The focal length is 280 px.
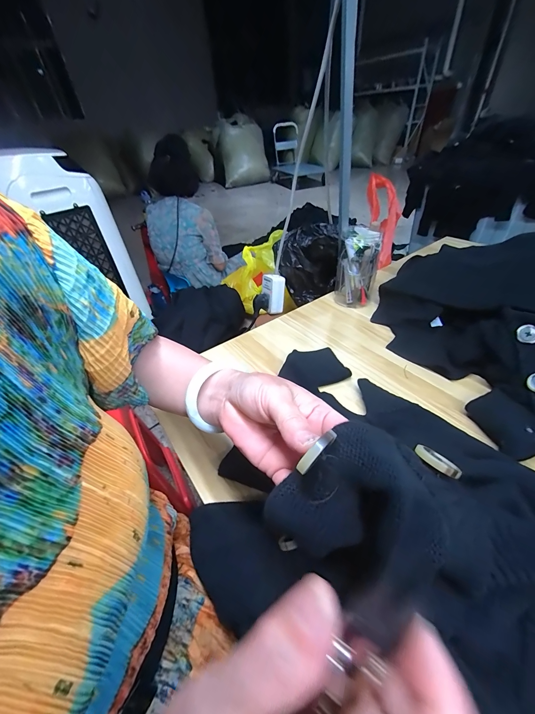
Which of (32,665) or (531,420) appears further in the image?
(531,420)

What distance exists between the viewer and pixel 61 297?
0.19 meters

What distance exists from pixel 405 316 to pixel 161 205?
1344mm

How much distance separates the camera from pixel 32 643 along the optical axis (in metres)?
0.14

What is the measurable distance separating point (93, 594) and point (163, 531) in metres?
0.16

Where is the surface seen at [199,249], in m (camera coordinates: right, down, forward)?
(-0.355, -0.555, 1.469)

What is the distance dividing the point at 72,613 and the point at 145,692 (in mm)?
176

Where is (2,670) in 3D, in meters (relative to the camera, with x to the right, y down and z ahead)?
(-0.118, 0.139, 0.126)

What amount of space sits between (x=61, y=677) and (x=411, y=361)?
0.51m

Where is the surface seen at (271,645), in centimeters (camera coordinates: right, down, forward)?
(0.1, 8.8, 8.6)

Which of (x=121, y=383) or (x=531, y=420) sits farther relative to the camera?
(x=531, y=420)

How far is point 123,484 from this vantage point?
0.20 metres

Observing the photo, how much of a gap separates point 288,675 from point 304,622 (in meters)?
0.01

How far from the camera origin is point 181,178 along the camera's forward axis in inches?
54.10

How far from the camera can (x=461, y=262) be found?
0.52 metres

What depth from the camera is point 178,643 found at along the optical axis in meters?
0.28

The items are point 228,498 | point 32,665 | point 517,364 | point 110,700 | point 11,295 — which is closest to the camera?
point 32,665

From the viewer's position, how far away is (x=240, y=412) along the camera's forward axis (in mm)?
217

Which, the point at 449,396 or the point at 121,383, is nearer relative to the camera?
the point at 121,383

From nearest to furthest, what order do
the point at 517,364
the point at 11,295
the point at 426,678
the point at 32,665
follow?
the point at 426,678, the point at 32,665, the point at 11,295, the point at 517,364

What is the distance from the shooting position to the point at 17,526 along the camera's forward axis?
0.15 meters

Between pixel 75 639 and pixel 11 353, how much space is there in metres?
0.16

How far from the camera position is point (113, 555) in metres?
0.18
